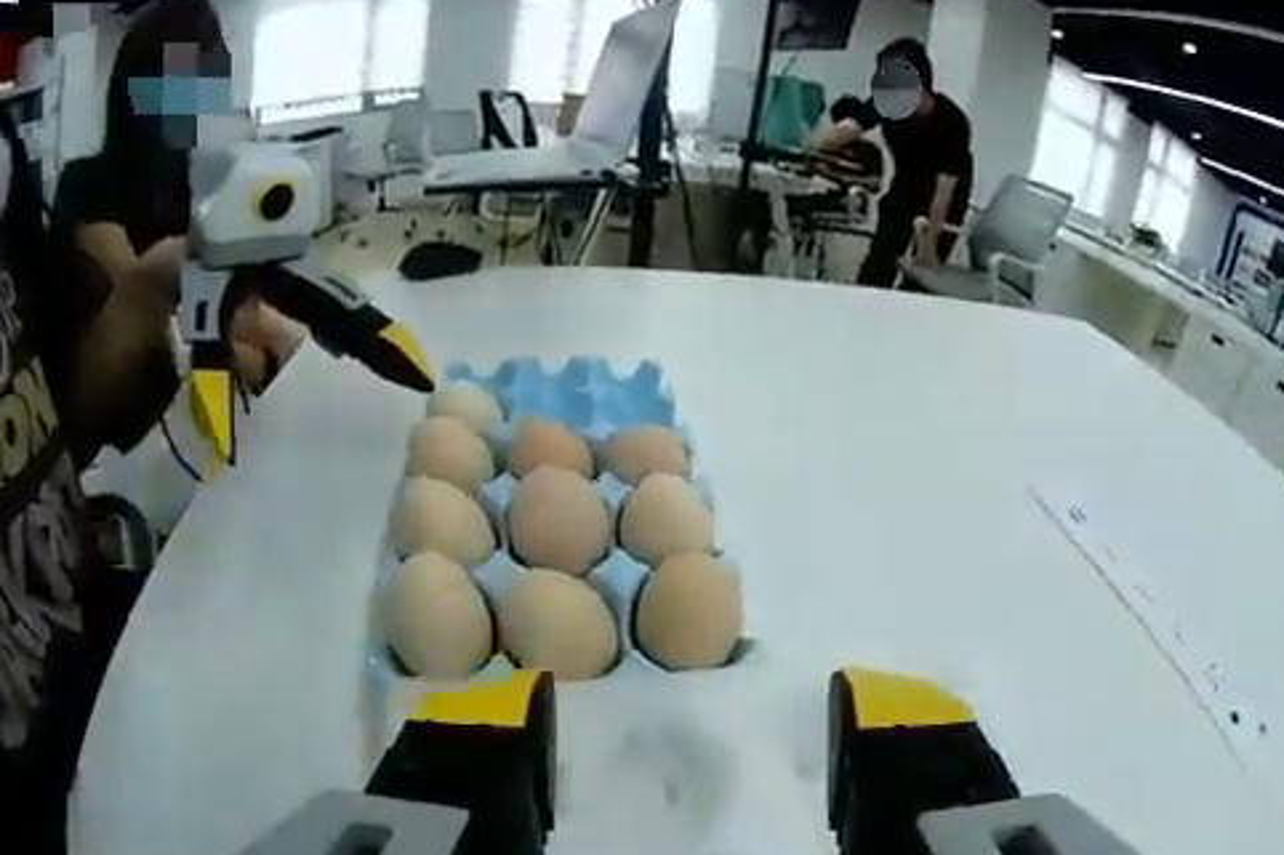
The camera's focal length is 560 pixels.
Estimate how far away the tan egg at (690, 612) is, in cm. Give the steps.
Actual span ≈ 4.0 cm
Edges: (635, 612), (741, 612)
Apparent span = 741 − 635 = 106 px
Distance from the camera = focal length × actual span ÷ apparent span = 560 × 4.0 ÷ 106 = 21.1 cm
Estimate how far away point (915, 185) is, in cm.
212.2
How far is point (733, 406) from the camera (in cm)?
41.9
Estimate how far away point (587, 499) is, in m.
0.23
